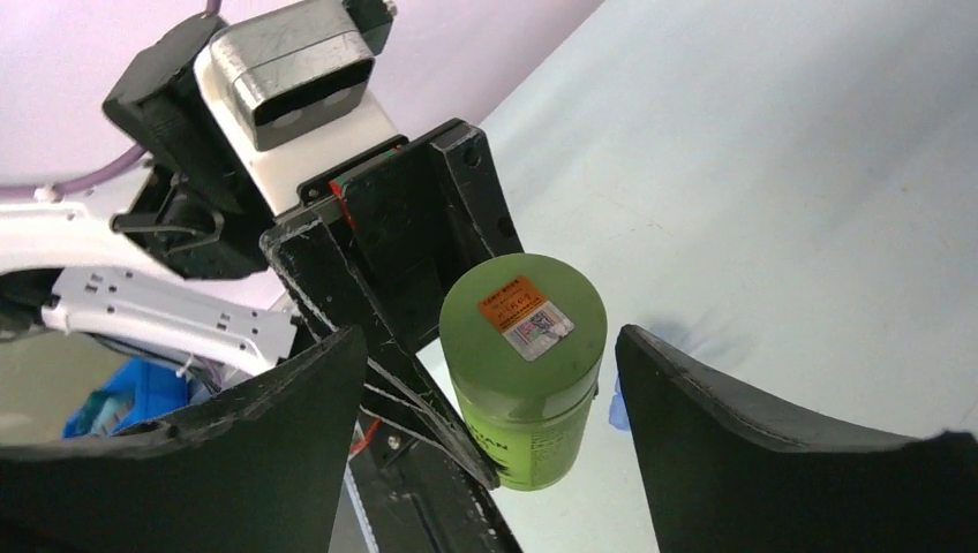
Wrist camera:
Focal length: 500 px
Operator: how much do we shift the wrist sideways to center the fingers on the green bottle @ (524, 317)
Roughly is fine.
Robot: right: 1 cm
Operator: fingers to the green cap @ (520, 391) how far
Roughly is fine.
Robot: 2 cm
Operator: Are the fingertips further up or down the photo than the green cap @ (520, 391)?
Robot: up
